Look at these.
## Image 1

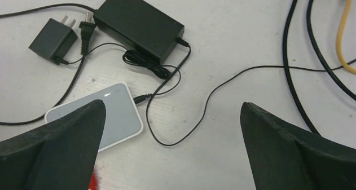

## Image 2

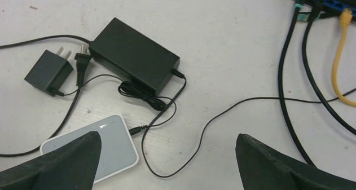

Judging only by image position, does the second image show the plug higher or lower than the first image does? Lower
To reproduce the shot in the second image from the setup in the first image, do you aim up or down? Up
